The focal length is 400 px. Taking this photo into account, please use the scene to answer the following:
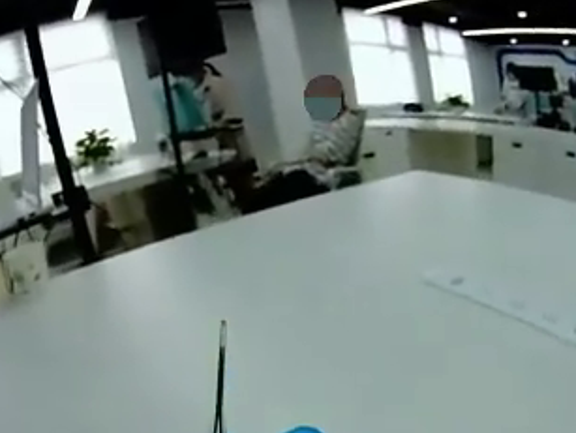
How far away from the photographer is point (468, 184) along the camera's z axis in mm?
934

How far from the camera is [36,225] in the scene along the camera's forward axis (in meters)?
0.595

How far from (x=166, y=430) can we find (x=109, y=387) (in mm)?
88

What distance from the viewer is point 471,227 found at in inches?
24.66

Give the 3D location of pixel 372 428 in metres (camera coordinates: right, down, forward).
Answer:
(0.066, 0.145, 0.246)

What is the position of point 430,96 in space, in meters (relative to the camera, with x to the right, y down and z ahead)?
(2.309, -1.950, 5.831)

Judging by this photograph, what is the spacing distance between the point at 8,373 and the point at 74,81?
4.115 metres

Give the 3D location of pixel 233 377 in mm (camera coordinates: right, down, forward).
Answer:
(-44, 138, 315)

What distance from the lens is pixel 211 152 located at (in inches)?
87.10

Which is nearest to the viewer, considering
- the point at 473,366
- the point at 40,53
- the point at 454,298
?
the point at 473,366

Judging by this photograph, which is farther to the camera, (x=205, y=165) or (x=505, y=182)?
(x=505, y=182)

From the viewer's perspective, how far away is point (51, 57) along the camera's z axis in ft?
11.184

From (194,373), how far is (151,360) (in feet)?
0.178

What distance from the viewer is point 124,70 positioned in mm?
3881

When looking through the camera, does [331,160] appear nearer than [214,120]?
No

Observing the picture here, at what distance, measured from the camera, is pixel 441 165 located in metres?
3.170

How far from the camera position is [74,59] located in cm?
354.9

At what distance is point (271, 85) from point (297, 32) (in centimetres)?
70.5

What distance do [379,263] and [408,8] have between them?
602.0 centimetres

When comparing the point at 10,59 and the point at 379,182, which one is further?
the point at 10,59

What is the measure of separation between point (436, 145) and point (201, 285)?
118.35 inches

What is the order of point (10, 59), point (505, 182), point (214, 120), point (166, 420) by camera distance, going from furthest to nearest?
point (10, 59), point (505, 182), point (214, 120), point (166, 420)

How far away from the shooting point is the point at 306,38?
12.119 feet
